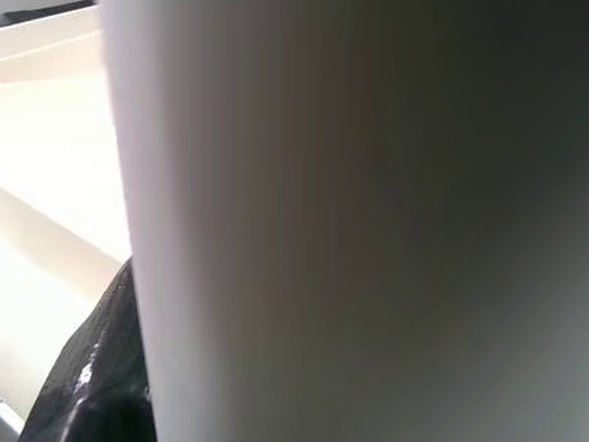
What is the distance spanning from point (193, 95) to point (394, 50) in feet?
0.06

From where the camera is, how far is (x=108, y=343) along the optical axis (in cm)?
6.4

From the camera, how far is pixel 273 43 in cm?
4.5

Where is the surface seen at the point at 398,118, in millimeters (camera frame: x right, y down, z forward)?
(9, -9, 46)

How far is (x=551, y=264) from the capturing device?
0.181 ft

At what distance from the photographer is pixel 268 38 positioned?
0.04m

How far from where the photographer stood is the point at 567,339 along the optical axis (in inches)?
2.39

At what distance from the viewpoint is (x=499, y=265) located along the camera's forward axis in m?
0.05

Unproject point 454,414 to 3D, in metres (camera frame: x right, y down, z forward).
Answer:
(0.018, 0.022, 0.064)

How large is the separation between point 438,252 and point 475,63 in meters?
0.02

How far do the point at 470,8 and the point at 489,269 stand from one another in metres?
0.03

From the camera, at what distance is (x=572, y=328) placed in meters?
0.06

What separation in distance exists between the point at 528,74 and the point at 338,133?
0.055 ft

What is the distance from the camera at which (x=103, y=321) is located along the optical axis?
0.219 feet

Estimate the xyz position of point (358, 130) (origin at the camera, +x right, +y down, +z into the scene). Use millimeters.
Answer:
(6, -8, 47)

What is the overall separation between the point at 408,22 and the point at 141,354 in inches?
1.89

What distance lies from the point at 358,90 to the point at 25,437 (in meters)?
0.05

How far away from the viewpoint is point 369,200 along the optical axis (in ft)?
0.16
